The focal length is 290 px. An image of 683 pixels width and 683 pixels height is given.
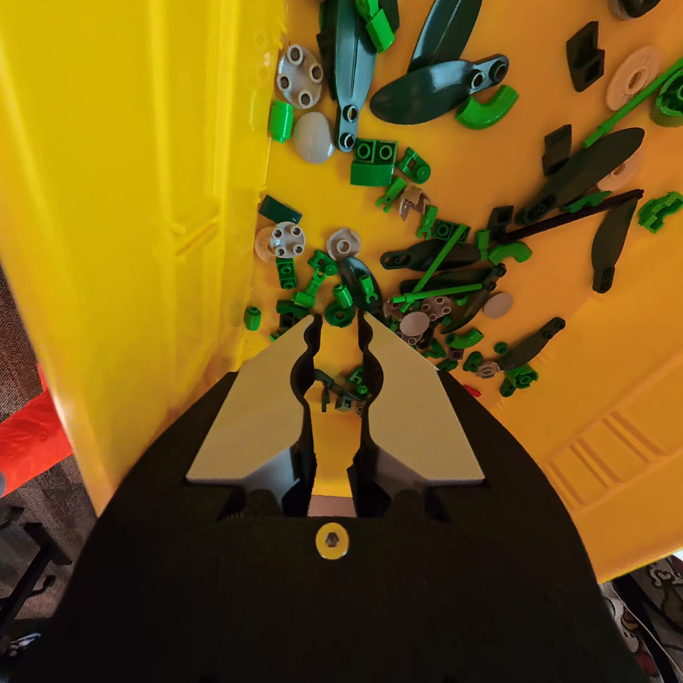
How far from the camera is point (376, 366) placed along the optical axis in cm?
9.9

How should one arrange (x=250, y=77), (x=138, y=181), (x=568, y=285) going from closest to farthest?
1. (x=138, y=181)
2. (x=250, y=77)
3. (x=568, y=285)

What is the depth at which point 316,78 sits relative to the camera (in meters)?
0.098

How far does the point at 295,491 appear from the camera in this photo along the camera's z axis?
15.7 centimetres

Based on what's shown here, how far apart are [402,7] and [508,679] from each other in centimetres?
15.9

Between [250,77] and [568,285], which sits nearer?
[250,77]

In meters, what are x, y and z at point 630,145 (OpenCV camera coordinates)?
(0.114, -0.077, 0.113)

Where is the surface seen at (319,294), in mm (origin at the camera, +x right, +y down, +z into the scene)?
(-11, -25, 148)

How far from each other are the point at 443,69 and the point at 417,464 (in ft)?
0.403

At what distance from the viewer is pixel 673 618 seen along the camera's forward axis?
12.41 inches

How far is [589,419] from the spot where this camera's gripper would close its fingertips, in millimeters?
147

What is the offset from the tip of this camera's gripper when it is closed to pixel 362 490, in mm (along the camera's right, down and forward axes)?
(13, 101, 14)

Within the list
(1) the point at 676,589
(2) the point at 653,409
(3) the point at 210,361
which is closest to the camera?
(3) the point at 210,361

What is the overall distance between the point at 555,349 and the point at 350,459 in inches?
5.71

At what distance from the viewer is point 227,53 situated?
60mm

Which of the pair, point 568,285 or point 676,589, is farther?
point 676,589

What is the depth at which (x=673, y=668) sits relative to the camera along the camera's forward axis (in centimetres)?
28.5

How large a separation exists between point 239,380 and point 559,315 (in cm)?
18.0

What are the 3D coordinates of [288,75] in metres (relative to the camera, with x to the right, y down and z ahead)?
(-0.018, -0.089, 0.095)

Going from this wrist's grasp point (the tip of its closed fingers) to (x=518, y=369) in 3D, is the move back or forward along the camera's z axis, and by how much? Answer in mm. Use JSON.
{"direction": "forward", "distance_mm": 29}

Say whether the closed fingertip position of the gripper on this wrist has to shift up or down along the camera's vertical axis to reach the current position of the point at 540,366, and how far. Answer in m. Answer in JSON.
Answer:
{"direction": "down", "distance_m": 0.031}

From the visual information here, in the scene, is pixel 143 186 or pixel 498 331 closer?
pixel 143 186

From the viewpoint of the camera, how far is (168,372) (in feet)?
0.242

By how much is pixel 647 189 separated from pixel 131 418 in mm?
214

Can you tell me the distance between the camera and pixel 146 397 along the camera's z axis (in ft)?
0.215

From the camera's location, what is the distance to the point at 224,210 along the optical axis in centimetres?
8.0

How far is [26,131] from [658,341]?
208mm
